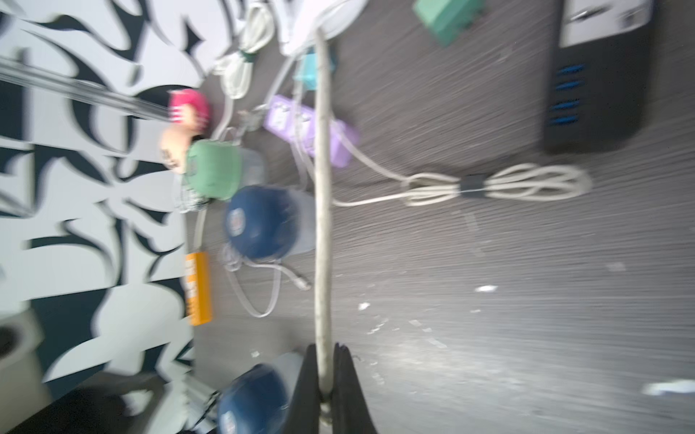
Prompt: What's the range from the camera to pixel (94,137)?
Response: ~64.3 centimetres.

Prompt: Need the closer of pixel (476,39) and pixel (203,267) to the camera.
Response: Pixel (476,39).

Prompt: Find the distance between pixel (381,75) and the camera.
Response: ~29.2 centimetres.

